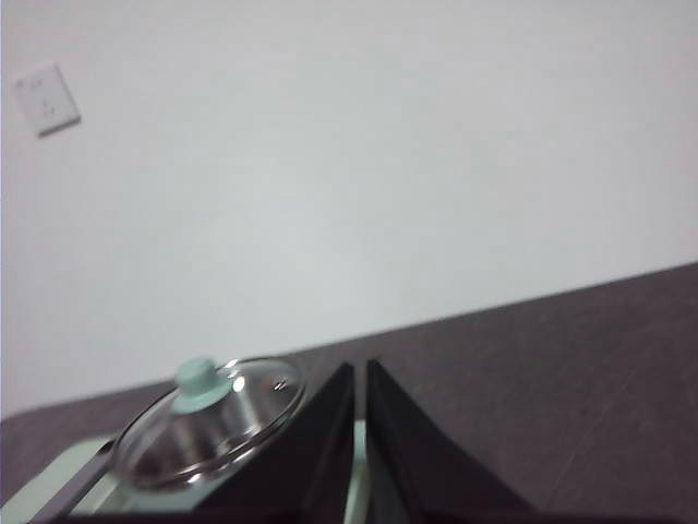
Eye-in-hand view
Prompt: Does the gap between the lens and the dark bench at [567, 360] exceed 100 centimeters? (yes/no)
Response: No

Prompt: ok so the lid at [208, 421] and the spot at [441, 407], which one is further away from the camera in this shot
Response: The spot at [441, 407]

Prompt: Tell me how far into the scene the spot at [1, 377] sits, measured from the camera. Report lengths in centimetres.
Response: Approximately 97.1 centimeters

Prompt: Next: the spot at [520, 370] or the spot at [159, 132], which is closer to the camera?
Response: The spot at [520, 370]

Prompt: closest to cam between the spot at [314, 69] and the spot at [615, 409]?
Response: The spot at [615, 409]

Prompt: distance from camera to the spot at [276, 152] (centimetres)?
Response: Approximately 75.4 centimeters

